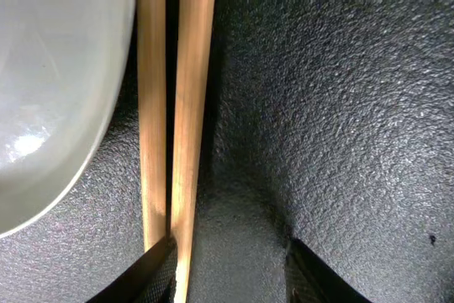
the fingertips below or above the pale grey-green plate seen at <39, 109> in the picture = Below
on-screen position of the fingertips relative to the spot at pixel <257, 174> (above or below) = Below
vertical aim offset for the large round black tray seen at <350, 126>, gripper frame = 4.5 cm up
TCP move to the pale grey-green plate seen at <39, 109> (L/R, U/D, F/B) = 5.7 cm to the left, then 4.9 cm up, then 0.6 cm forward
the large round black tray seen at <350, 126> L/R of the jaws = Right
